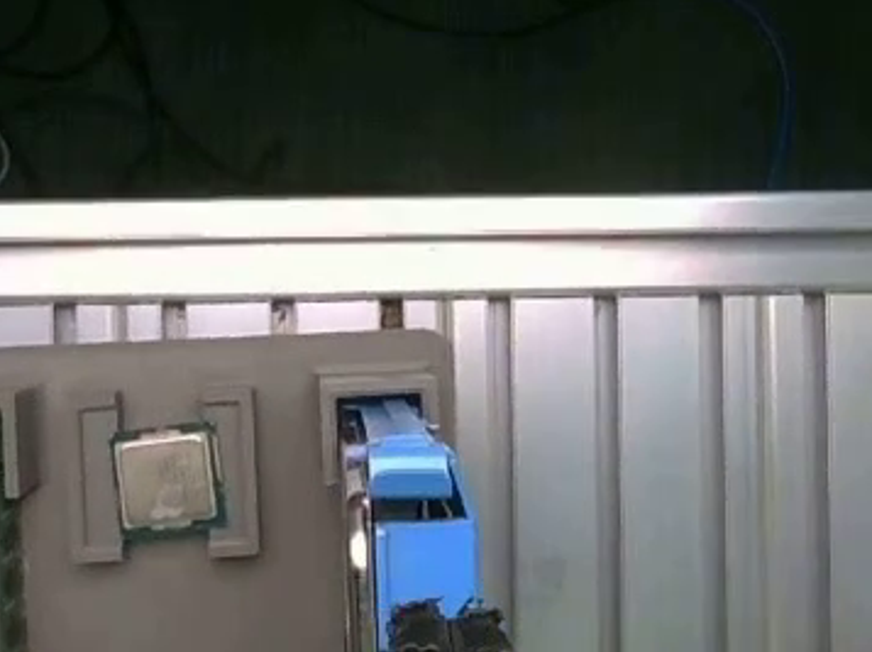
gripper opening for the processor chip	0.034 m.
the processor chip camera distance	0.332 m.
